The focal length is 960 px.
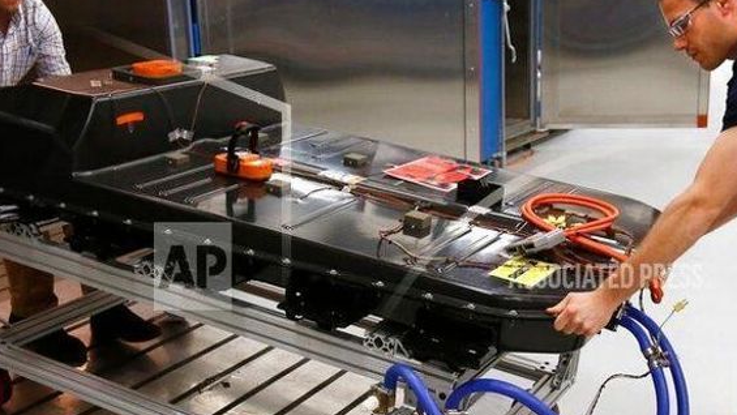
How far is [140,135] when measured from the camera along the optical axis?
8.01 ft

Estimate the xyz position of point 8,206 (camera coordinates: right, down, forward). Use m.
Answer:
(-0.92, 0.00, 2.52)

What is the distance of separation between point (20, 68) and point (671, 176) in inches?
154

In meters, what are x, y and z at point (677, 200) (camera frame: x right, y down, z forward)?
(0.57, -0.01, 1.74)

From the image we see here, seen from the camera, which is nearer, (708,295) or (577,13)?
(708,295)

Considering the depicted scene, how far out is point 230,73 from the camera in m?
2.76

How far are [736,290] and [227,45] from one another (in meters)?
2.31

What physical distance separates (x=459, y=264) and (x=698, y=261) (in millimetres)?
2603

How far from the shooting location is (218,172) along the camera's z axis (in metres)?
2.36

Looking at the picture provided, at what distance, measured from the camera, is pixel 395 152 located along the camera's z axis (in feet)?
8.64

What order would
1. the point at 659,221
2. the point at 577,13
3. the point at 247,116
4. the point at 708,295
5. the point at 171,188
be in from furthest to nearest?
the point at 577,13, the point at 708,295, the point at 247,116, the point at 171,188, the point at 659,221

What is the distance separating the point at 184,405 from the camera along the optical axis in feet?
9.25

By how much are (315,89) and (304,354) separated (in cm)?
252

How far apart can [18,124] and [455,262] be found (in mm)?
1165

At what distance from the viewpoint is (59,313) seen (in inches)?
114

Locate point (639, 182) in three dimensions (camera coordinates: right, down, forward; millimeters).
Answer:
(1608, -152, 5607)

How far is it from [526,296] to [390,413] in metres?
0.41

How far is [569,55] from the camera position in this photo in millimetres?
5996

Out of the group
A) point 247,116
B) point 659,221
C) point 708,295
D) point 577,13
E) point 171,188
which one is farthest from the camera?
point 577,13

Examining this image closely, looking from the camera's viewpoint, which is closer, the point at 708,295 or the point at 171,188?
the point at 171,188

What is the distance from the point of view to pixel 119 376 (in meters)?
2.95

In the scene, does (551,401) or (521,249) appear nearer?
(521,249)

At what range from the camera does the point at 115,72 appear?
104 inches
